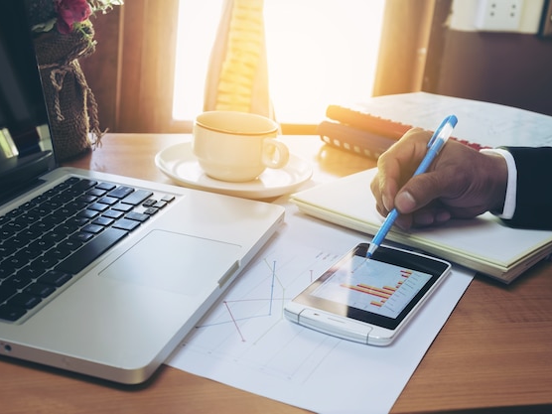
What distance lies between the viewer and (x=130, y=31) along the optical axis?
1.45 meters

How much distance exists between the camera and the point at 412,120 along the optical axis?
1.05m

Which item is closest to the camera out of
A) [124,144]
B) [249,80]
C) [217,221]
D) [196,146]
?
[217,221]

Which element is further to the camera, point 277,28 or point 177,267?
point 277,28

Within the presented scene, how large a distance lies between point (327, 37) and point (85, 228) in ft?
4.14

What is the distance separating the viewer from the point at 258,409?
0.43 metres

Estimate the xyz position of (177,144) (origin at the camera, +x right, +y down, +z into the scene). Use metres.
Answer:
(-0.16, -0.10, 0.97)

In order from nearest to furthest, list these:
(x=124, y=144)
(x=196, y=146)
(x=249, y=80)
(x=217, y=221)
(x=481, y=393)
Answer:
(x=481, y=393)
(x=217, y=221)
(x=196, y=146)
(x=124, y=144)
(x=249, y=80)

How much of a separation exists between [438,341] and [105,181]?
1.52ft

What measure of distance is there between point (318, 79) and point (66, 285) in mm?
1362

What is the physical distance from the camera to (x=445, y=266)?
644 mm

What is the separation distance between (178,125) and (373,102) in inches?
24.7

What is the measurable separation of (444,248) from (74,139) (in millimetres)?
591

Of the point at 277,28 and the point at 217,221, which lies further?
the point at 277,28

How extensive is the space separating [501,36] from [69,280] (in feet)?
4.74

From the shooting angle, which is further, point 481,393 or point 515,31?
point 515,31

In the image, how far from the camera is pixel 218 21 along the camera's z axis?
1473mm

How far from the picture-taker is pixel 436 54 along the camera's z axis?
1.70 m

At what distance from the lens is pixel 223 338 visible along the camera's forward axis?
0.51m

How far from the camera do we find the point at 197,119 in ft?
2.82

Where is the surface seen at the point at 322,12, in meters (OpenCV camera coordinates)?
(0.13, -0.55, 1.68)

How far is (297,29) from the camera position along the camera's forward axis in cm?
168

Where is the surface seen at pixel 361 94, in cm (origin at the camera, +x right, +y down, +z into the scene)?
(26, -35, 183)
